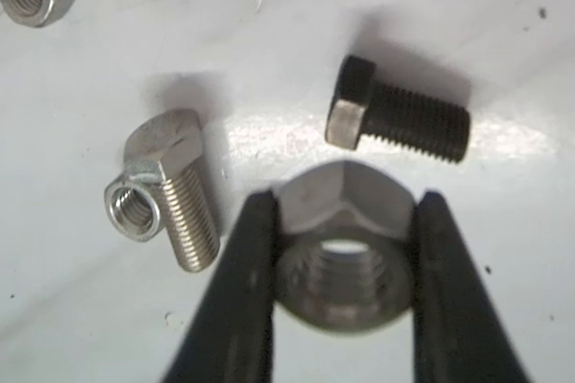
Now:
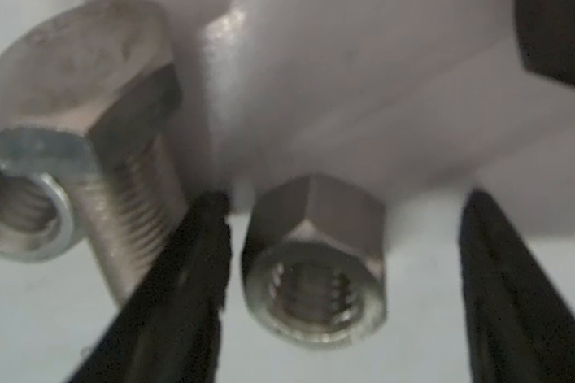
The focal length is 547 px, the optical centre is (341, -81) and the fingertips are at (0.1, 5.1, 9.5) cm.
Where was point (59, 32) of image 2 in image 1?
[153, 124]
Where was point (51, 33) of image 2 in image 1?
[150, 125]
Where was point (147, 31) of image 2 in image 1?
[187, 121]
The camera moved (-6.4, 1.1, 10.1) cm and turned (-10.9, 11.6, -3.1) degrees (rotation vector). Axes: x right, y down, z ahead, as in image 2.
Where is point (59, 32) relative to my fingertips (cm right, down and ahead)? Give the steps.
Same point in image 1: (153, 124)
Lens distortion: small
With the camera's turn undone = (153, 124) rotated by (10.9, -11.6, 3.1) degrees = (23, 12)
Shift in x = 23 - 59 = -36 px
Pixels from centre = 23 - 341 = -318 px
Depth = (focal length * move right - pixels from centre * move ahead) / shift = (547 * (-6.4) - (-318) * 10.1) / (-36) = (-3500.8 - (-3211.8)) / (-36) = -289 / (-36) = 8.0 cm
Right of the camera = (x - centre x) * depth / focal length = (59 - 341) * 8.0 / 547 = -4.1 cm
Down from the camera = (y - centre y) * depth / focal length = (32 - (-81)) * 8.0 / 547 = 1.7 cm
From the fingertips = (right, down, depth) - fingertips = (-4.1, 1.7, 8.0) - (0.1, 5.1, 9.5) = (-4.2, -3.4, -1.5) cm
If I closed now, would that point be between the fingertips? no
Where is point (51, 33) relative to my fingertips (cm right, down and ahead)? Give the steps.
Same point in image 1: (150, 125)
Lens distortion: small
With the camera's turn undone = (150, 125) rotated by (10.9, -11.6, 3.1) degrees = (19, 13)
Shift in x = 19 - 51 = -32 px
Pixels from centre = 19 - 341 = -322 px
Depth = (focal length * move right - pixels from centre * move ahead) / shift = (547 * (-6.4) - (-322) * 10.1) / (-32) = (-3500.8 - (-3252.2)) / (-32) = -248.6 / (-32) = 7.8 cm
Right of the camera = (x - centre x) * depth / focal length = (51 - 341) * 7.8 / 547 = -4.1 cm
Down from the camera = (y - centre y) * depth / focal length = (33 - (-81)) * 7.8 / 547 = 1.6 cm
From the fingertips = (right, down, depth) - fingertips = (-4.1, 1.6, 7.8) - (0.1, 5.1, 9.5) = (-4.2, -3.5, -1.7) cm
If I closed now, would that point be between the fingertips? no
